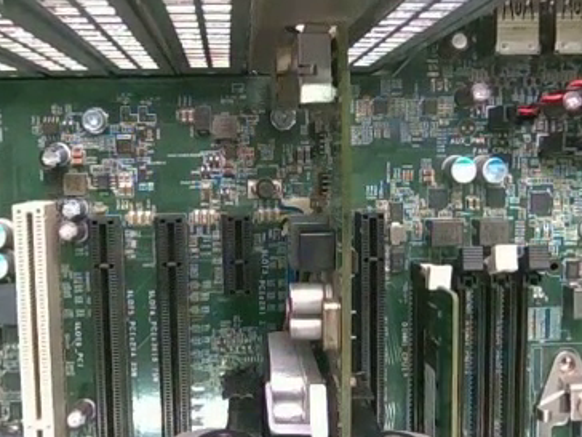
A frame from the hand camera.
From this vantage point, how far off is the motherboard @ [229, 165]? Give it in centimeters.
19.7 cm

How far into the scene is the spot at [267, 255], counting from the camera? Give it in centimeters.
20.1 cm

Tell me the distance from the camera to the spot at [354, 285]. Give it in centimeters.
19.9 cm

